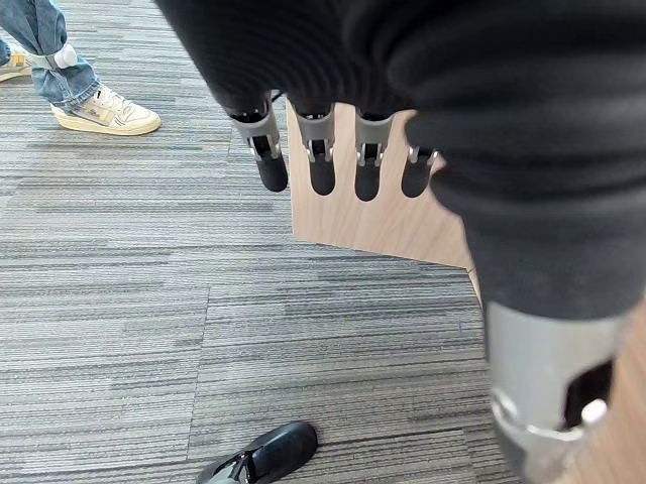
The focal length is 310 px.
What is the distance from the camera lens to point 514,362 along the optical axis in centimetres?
7.3

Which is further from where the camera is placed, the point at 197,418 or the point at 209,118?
the point at 209,118

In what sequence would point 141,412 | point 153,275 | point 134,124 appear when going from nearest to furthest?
point 141,412 → point 153,275 → point 134,124

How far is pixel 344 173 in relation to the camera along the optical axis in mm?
453

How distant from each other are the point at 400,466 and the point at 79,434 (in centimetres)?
48.5

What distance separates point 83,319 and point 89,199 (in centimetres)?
29.3

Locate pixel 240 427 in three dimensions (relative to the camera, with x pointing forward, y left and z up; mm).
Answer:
(491, 136, -258)

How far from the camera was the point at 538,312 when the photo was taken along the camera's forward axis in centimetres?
6.4

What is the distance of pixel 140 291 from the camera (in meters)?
0.591

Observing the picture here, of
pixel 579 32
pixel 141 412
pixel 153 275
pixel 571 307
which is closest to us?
pixel 579 32

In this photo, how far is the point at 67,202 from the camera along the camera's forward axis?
2.259 ft

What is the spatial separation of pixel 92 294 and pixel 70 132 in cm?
49.6

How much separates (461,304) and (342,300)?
0.237 meters

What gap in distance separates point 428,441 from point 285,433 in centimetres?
22.4

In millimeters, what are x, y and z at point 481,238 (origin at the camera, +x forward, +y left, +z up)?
(65, -31, 5)

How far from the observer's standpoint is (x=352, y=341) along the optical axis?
0.565 metres

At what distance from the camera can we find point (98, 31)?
1053 millimetres

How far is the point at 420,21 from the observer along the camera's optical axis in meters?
0.050

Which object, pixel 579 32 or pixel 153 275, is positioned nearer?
pixel 579 32

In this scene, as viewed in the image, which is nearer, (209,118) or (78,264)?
(78,264)

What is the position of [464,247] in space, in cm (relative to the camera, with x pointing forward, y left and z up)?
(57.6, -25.0, 2.5)

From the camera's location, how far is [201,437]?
1.582ft

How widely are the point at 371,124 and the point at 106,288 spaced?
63.4 centimetres
